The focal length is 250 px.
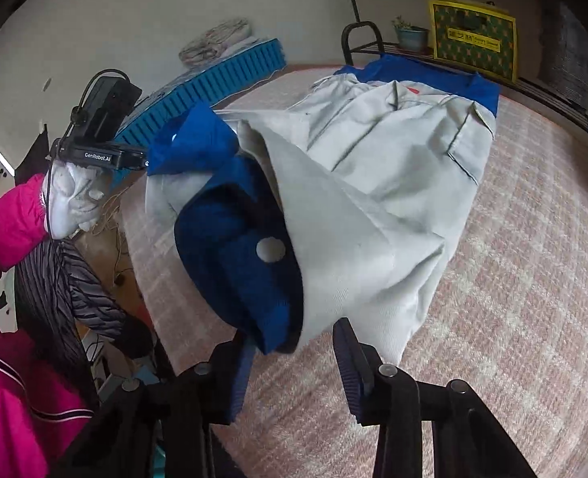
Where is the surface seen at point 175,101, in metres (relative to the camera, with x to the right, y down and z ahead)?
(-0.855, -1.021, 1.480)

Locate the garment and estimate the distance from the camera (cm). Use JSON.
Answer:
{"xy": [391, 166], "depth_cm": 22.8}

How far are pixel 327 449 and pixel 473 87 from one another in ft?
1.744

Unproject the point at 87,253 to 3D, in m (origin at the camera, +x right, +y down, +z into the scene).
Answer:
(-1.209, 0.058, 1.096)

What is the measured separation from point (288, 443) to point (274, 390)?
0.041m

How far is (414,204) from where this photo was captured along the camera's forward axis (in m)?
0.194

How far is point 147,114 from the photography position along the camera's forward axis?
1.388 metres

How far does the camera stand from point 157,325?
205 millimetres

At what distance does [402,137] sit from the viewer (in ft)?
0.808

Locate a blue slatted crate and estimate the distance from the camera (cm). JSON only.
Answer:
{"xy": [217, 77], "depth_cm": 157.9}

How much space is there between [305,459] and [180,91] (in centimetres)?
200.6

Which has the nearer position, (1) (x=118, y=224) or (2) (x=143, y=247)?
(2) (x=143, y=247)

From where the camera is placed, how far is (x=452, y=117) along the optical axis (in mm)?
230

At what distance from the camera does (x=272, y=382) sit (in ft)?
0.522

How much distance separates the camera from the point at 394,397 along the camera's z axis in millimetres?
57

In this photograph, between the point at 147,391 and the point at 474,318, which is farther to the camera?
the point at 474,318

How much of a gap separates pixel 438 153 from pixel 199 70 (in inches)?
84.69

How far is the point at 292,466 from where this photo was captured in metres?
0.117

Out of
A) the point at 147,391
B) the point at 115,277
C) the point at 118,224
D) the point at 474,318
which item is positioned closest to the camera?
the point at 147,391
